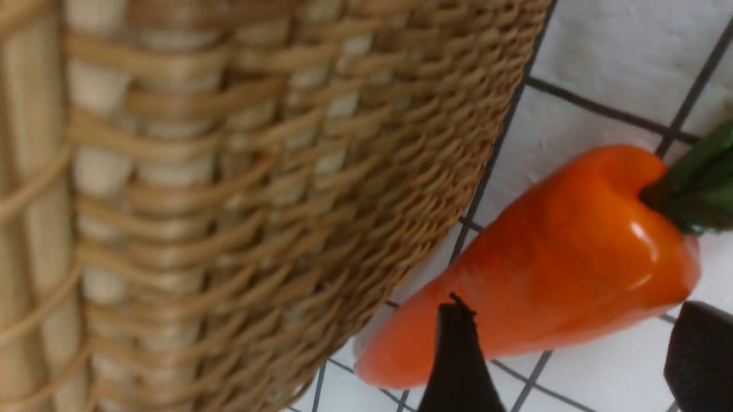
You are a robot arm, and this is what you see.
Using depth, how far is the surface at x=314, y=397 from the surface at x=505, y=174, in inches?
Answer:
5.9 in
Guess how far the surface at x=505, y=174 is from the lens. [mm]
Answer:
152 mm
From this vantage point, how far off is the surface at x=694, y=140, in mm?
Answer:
125 mm
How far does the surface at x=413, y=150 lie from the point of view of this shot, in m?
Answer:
0.096 m
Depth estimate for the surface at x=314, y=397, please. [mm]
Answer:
244 mm
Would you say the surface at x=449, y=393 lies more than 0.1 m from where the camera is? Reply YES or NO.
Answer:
NO
